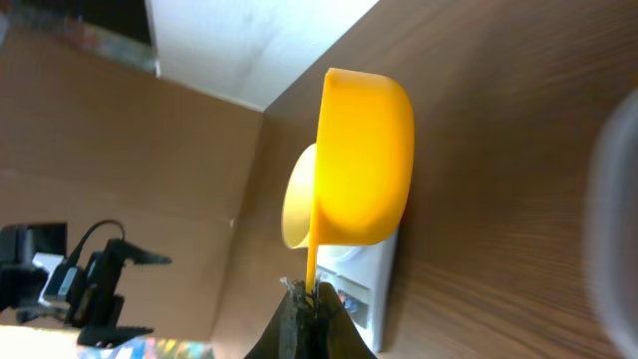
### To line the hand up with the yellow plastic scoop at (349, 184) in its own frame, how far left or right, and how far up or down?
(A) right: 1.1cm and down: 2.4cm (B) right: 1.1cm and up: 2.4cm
(B) right: 1.1cm and up: 2.4cm

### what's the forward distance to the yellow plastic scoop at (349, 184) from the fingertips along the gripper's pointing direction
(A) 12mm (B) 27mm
(B) 27mm

